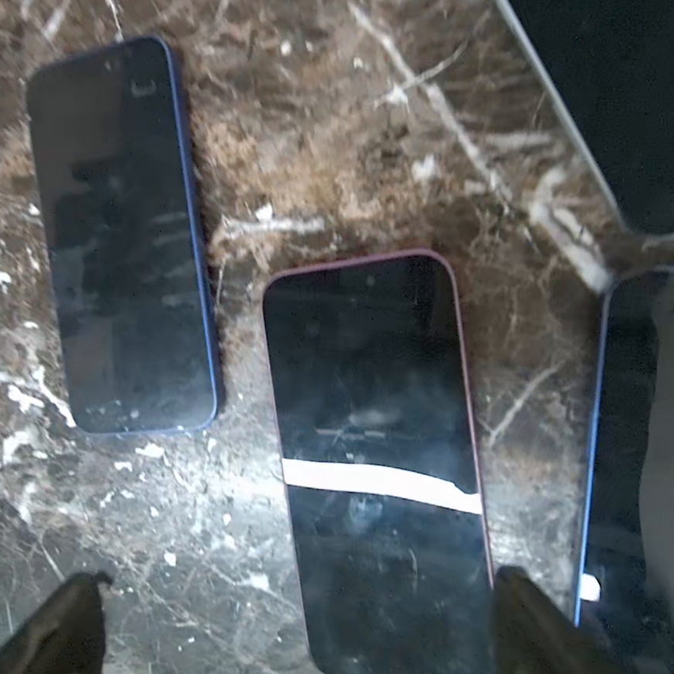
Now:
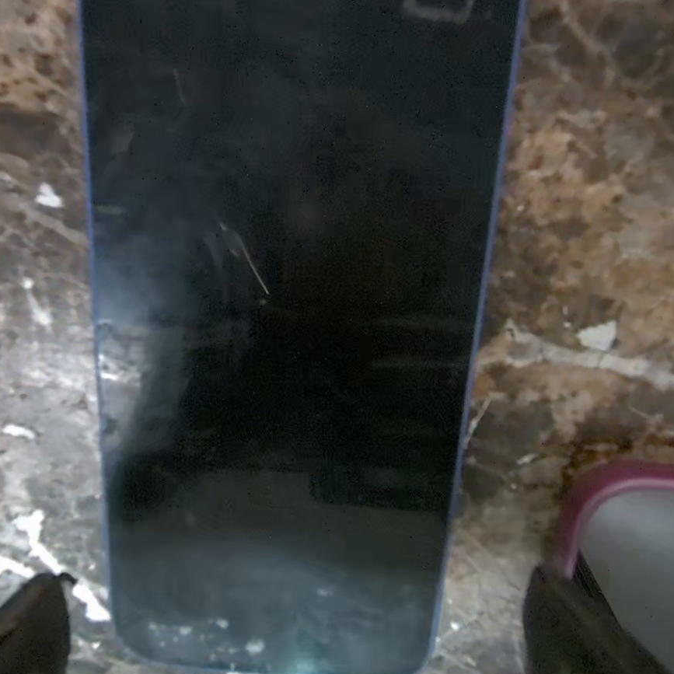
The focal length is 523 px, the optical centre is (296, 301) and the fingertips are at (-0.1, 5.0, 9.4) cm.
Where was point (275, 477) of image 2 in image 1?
[127, 313]
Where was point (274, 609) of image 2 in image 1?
[138, 388]
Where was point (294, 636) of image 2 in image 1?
[151, 403]
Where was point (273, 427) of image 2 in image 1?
[120, 285]
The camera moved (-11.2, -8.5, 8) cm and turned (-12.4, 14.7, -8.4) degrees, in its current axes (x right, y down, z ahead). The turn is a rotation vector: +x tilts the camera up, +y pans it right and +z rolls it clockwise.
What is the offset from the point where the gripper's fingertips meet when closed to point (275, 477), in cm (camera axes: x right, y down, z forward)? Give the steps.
Same point in image 1: (127, 313)
Lens distortion: small
With the camera's turn undone = (127, 313) rotated by (12.4, -14.7, 8.4) degrees = (-36, 152)
Shift in y = 152 - 477 = -325 px
Pixels from centre = 152 - 301 = -149 px
Depth = (focal length · move down - pixels from centre · move ahead) / shift = (523 · (-8.5) - (-149) · 8) / (-325) = (-4445.5 - (-1192)) / (-325) = -3253.5 / (-325) = 10.0 cm
Right of the camera ≈ -0.4 cm
Down from the camera ≈ 3.2 cm
Offset = (right, down, depth) - fingertips = (-0.4, 3.2, 10.0) - (-0.1, 5.0, 9.4) = (-0.3, -1.8, 0.6) cm
Between the fingers? maybe
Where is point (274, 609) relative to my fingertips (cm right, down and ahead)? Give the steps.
Same point in image 1: (138, 388)
Lens distortion: small
With the camera's turn undone = (138, 388) rotated by (12.4, -14.7, 8.4) degrees = (-27, 240)
Shift in y = 240 - 609 = -369 px
Pixels from centre = 240 - 301 = -61 px
Depth = (focal length · move down - pixels from centre · move ahead) / shift = (523 · (-8.5) - (-61) · 8) / (-369) = (-4445.5 - (-488)) / (-369) = -3957.5 / (-369) = 10.7 cm
Right of the camera ≈ -0.5 cm
Down from the camera ≈ 5.9 cm
Offset = (right, down, depth) - fingertips = (-0.5, 5.9, 10.7) - (-0.1, 5.0, 9.4) = (-0.4, 0.9, 1.3) cm
Between the fingers? maybe
